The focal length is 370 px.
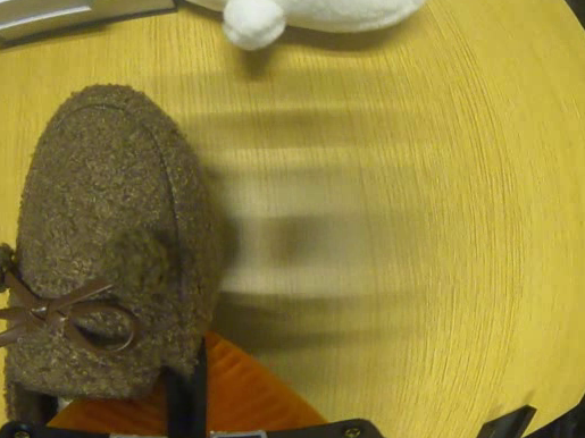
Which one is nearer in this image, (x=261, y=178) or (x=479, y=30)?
(x=261, y=178)

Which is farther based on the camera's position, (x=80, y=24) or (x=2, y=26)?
(x=80, y=24)

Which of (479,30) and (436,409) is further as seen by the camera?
(479,30)

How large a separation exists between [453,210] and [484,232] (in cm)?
3.2

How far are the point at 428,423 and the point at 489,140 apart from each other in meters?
0.244

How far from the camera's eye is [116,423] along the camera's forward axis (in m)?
0.077

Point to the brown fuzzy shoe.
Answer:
[116, 244]

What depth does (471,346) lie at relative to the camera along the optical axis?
0.778 ft

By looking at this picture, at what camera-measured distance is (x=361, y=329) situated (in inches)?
9.10

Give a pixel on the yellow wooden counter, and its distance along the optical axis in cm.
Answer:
[451,222], 24.5 cm

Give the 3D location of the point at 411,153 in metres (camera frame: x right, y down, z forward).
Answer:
(0.085, -0.049, 0.249)

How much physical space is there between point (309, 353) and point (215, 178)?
0.143 m

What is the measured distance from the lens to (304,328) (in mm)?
228

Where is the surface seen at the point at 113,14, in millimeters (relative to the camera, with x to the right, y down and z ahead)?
(-131, -187, 227)

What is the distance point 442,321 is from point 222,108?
22.7 centimetres

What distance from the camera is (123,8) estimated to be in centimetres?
22.2

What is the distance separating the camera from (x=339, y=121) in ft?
0.810

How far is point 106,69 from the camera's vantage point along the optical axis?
0.236 m

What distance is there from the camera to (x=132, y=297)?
0.096 meters
